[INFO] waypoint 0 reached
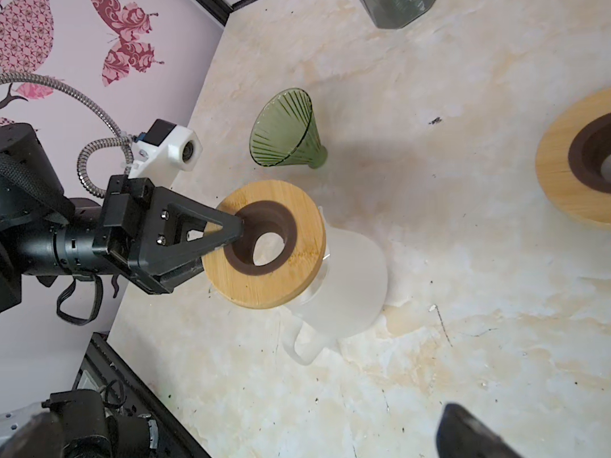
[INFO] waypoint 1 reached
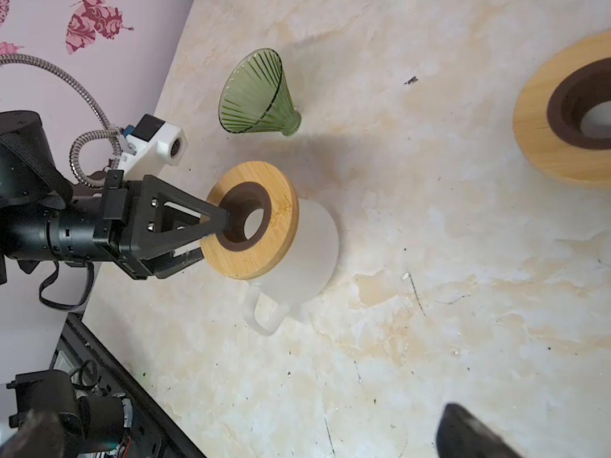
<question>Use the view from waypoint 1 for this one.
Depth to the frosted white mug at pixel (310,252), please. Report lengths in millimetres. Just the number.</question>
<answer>345</answer>
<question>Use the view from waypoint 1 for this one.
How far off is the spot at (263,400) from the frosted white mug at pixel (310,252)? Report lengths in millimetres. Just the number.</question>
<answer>159</answer>
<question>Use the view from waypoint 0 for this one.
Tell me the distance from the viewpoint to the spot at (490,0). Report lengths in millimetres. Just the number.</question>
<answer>424</answer>
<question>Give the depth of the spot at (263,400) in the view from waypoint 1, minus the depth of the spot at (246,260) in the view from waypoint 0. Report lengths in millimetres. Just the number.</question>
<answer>86</answer>
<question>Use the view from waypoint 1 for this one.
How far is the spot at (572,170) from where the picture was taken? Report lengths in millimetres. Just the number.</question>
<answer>271</answer>
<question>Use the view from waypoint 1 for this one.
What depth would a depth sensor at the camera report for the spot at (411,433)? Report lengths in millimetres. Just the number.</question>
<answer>309</answer>
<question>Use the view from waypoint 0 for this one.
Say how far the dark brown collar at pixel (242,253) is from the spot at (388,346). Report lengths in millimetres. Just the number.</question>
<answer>164</answer>
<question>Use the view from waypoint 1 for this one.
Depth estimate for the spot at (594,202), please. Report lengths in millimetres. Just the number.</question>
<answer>283</answer>
